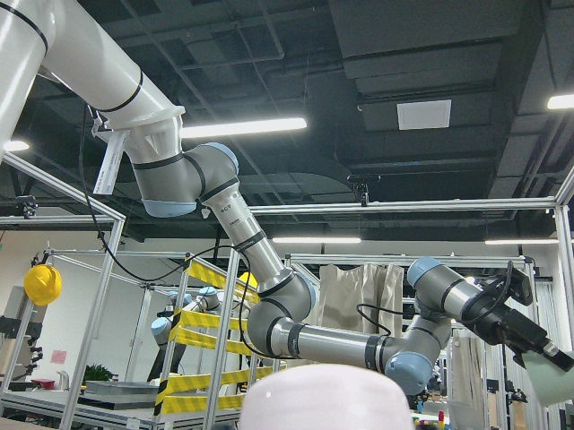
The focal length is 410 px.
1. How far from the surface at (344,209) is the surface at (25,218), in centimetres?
Approximately 169.9 cm.
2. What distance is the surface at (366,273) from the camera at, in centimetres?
I'd say 207.3 cm.
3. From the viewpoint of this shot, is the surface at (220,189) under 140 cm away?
yes
